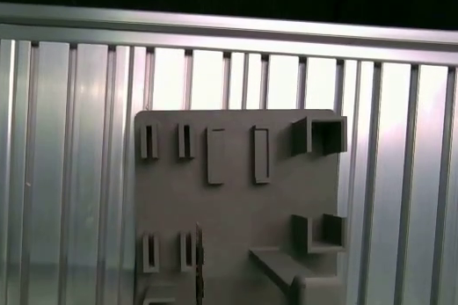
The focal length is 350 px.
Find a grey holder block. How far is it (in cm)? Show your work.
Position in the image: (317, 241)
Edges: (292, 235), (345, 233)
Apparent size = sqrt((345 - 292)**2 + (235 - 233)**2) = 53 px
Actual size ~ 5.0 cm
Depth = focal length * actual size / apparent size = 350 * 5.0 / 53 = 33.0 cm
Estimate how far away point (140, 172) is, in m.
0.353
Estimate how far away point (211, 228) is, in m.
0.357
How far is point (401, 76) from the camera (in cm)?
36.2
